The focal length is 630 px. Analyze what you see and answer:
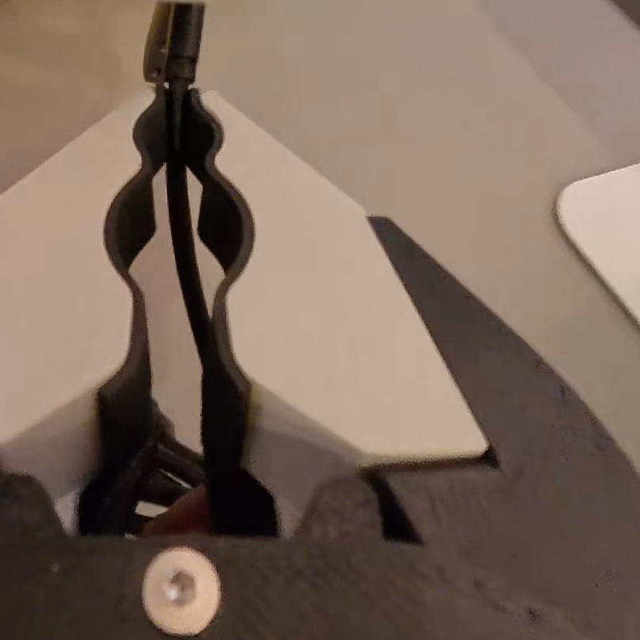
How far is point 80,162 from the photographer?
0.096 meters

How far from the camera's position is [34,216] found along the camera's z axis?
8.6 cm

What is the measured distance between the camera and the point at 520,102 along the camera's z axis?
0.416 metres

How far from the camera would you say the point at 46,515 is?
0.060 metres

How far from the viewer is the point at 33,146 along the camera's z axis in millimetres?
307

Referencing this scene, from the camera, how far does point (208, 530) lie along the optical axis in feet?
0.823
